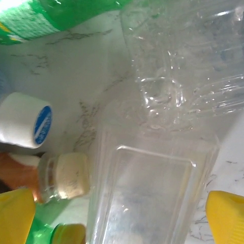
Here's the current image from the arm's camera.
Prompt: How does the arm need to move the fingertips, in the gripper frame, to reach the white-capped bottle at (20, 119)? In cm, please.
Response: left by 5cm, up by 3cm and forward by 3cm

